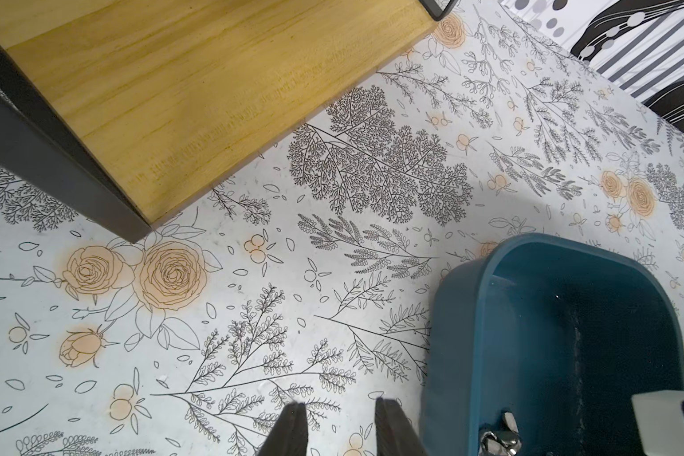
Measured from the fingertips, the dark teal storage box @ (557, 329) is 24.0 cm away.
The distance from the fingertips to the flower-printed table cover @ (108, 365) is 14.2 cm.
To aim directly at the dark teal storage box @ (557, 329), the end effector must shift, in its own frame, down.
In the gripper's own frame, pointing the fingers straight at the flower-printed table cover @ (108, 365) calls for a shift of 12.4 cm to the left and 4.2 cm down.
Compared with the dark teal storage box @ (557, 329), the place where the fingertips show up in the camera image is lower.
